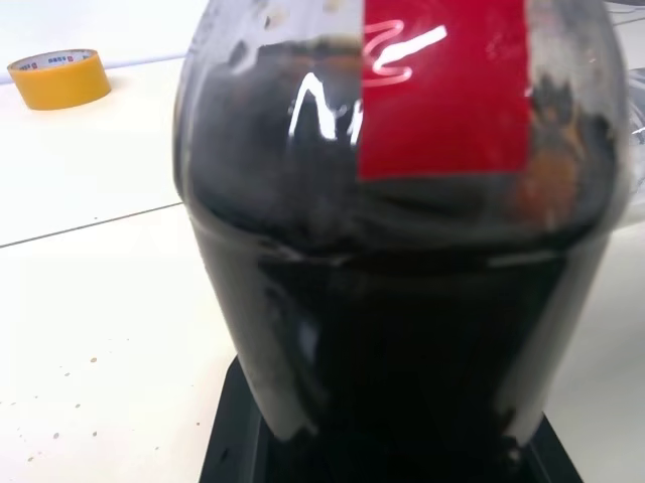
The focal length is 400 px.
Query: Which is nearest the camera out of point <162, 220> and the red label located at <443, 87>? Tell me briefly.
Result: Pretty sure it's the red label located at <443, 87>.
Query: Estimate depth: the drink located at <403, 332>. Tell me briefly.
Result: Maybe 9.4cm.
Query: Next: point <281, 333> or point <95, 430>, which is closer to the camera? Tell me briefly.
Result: Point <281, 333>, it seems.
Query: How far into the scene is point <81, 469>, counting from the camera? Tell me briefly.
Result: The depth is 13.0cm.
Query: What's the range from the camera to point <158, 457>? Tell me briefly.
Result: It's about 13.2cm away.
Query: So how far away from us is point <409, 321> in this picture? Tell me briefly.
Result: I'd estimate 9.5cm.
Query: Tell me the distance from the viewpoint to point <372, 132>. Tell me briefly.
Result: I'd estimate 11.6cm.
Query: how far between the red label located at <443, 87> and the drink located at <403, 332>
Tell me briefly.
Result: Straight line: 8.2cm.
